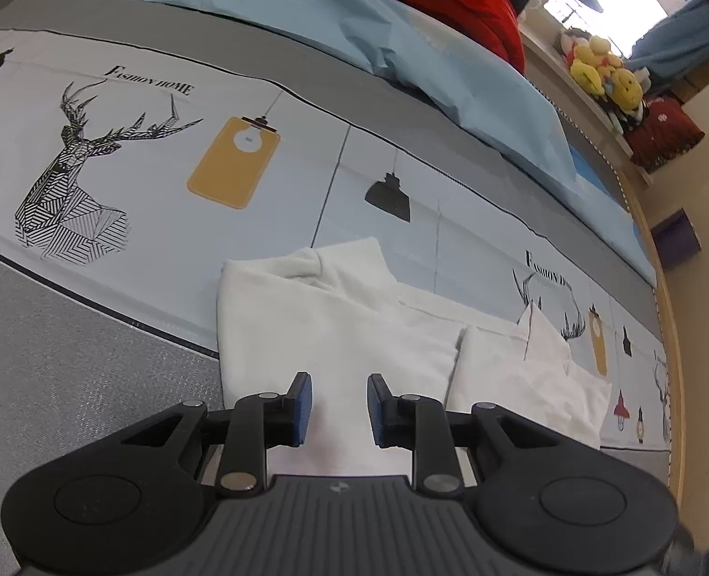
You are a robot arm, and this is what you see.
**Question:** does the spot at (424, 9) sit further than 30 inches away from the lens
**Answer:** no

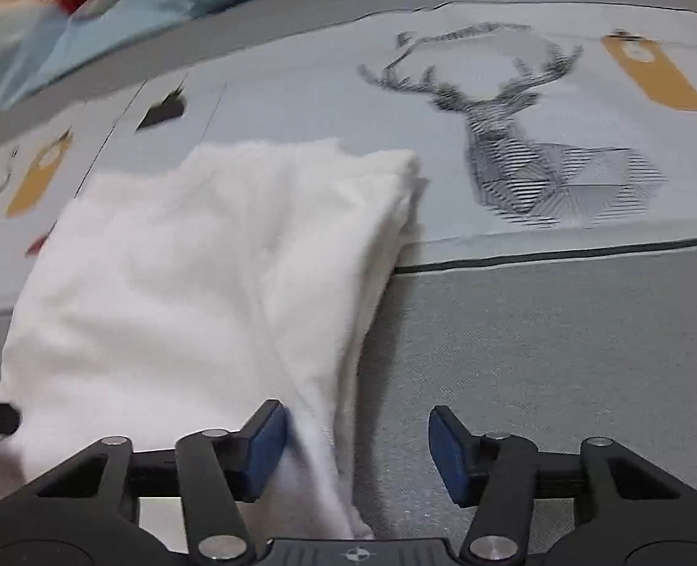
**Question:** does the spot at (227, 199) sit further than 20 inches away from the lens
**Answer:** no

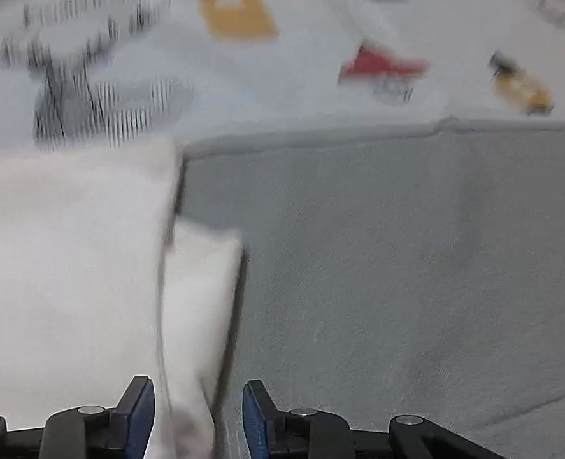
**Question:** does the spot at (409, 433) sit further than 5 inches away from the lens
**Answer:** no

